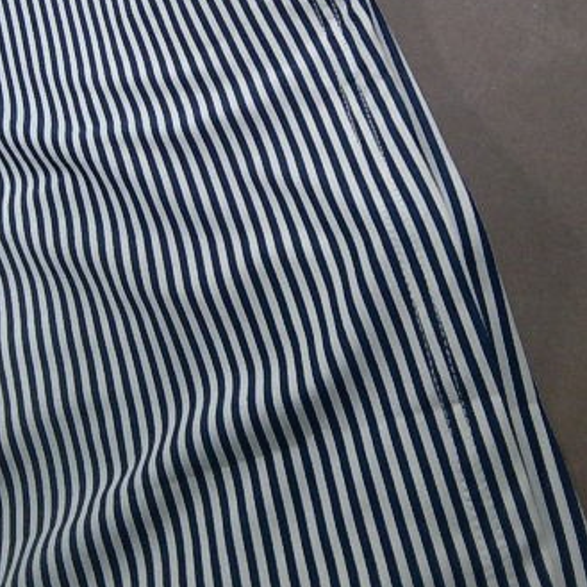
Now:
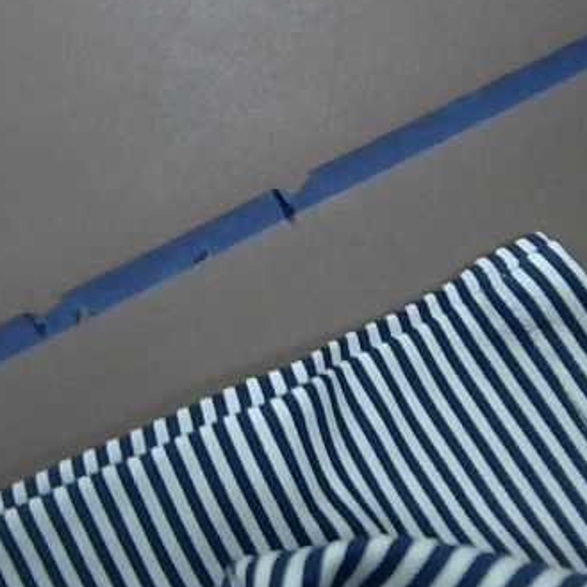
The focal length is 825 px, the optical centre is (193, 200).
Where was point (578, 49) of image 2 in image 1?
out of view
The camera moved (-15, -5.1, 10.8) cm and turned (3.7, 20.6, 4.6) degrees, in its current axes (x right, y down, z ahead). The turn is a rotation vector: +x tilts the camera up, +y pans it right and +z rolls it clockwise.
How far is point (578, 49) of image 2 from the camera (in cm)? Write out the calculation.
Same point in image 1: out of view, so can't triangulate
Estimated depth ~ 25.1 cm
